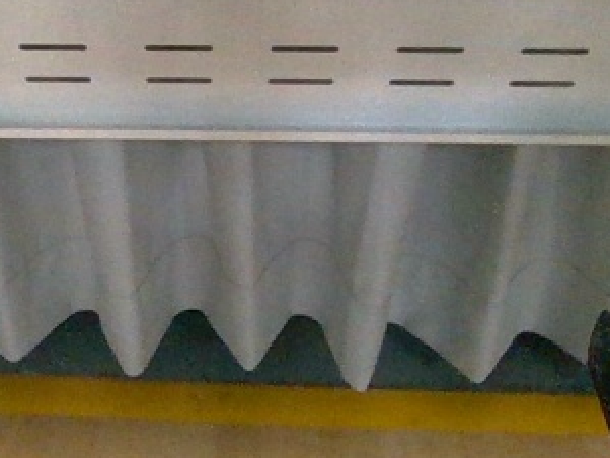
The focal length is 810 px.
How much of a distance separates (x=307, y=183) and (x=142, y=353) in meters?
0.246

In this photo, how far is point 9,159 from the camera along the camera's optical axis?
0.662m

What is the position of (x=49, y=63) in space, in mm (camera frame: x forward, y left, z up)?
(574, 189, 122)

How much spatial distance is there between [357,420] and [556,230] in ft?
0.862

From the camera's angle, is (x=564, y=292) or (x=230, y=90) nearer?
(x=230, y=90)

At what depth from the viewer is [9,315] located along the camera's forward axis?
0.737 m

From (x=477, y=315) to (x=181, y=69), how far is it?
37.8 centimetres

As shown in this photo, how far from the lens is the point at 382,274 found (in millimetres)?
746

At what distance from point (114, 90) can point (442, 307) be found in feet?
1.309

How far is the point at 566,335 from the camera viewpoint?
2.690 ft

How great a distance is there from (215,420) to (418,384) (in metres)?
0.209

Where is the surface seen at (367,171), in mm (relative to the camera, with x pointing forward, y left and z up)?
(685, -50, 49)

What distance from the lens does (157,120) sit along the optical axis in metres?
0.629

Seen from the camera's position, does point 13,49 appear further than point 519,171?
No

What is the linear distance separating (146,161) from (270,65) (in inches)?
6.02

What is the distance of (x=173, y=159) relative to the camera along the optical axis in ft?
2.254

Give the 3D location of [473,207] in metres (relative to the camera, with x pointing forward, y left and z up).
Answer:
(0.745, -0.145, 0.021)

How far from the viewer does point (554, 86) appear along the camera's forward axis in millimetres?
630

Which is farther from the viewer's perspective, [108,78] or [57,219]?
[57,219]

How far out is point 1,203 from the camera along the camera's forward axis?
0.675 meters

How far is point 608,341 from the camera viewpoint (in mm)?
104
